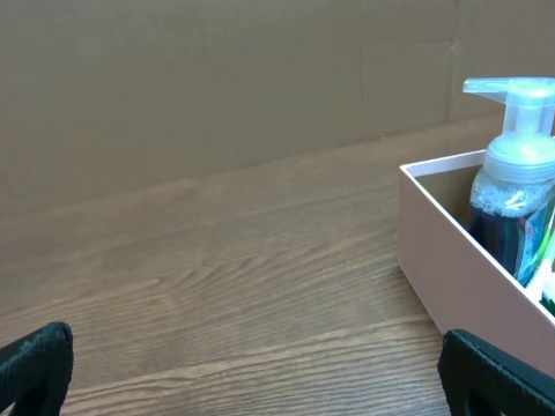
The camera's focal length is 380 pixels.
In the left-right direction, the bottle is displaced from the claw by 17 cm right.
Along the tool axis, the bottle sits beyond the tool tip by 15 cm.
